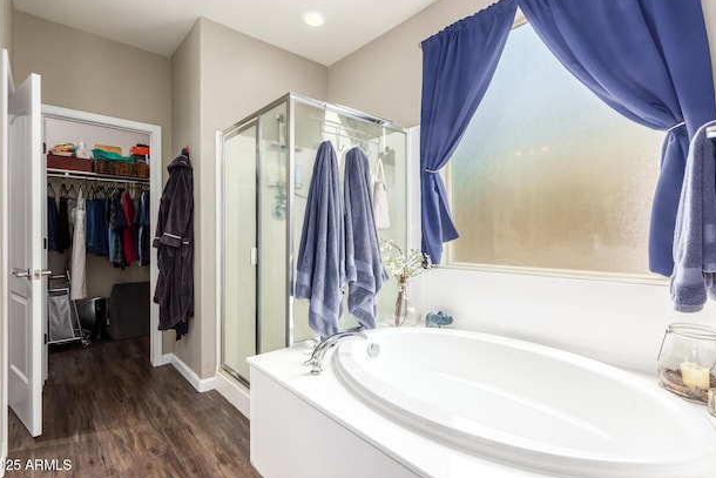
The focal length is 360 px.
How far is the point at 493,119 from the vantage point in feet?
7.03

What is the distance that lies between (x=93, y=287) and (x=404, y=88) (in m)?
3.94

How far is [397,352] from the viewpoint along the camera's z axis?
2026 mm

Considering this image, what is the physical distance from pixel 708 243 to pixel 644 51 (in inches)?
32.8

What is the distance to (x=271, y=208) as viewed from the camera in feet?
7.29

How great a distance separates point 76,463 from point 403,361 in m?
1.71

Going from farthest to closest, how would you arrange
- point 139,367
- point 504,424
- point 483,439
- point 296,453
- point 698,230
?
point 139,367 → point 504,424 → point 296,453 → point 698,230 → point 483,439

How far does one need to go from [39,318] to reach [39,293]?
0.14 meters

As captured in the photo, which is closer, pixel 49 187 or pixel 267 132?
pixel 267 132

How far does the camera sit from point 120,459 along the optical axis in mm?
1831

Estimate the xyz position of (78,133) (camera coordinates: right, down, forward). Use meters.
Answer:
(-3.08, -1.16, 4.01)

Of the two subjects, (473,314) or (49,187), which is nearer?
(473,314)

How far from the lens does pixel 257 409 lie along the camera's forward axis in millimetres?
1661

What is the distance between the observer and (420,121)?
2.36 meters

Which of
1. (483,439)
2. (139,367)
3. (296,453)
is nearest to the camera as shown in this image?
(483,439)

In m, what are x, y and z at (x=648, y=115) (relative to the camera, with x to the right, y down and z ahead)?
(1.19, -0.51, 1.45)

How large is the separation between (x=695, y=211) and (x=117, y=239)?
4498mm

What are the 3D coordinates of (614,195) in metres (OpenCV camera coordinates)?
(1.22, -0.21, 1.69)

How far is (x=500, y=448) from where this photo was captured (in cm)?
94

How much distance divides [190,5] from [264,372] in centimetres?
242

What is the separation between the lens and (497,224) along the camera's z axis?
2132 mm

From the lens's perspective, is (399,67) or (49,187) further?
(49,187)

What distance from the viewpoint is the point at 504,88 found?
2.10 metres
